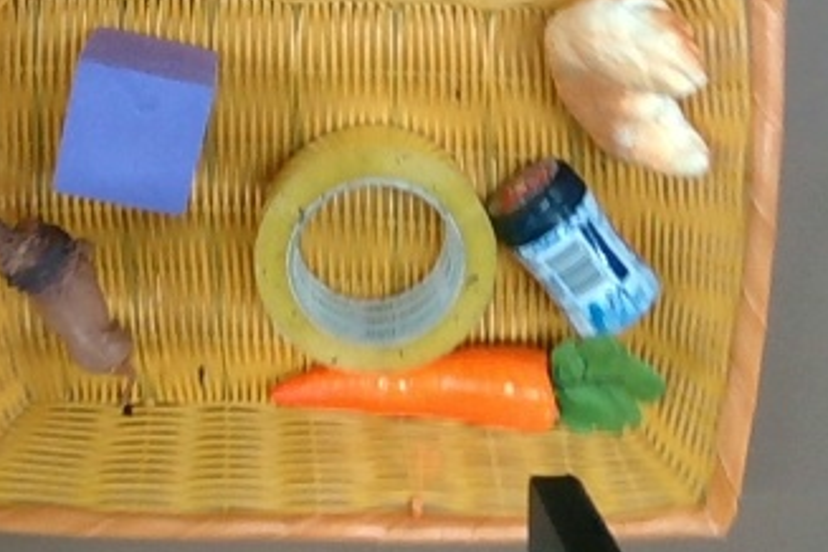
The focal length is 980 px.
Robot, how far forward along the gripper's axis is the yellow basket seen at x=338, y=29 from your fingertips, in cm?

about 32.1 cm

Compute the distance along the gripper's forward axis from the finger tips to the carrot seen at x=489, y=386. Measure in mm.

about 307 mm

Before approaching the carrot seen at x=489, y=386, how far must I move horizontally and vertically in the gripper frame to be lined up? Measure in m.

right: 0.104 m and down: 0.100 m

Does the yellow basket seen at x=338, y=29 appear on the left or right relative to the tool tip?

right

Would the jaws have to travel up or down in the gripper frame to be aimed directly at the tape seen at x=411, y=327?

down

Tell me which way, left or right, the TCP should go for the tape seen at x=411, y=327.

right

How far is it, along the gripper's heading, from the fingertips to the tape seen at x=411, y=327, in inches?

about 11.7 in

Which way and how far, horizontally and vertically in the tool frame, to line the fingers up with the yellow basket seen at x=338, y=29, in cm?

right: 2.9 cm and up: 7.5 cm

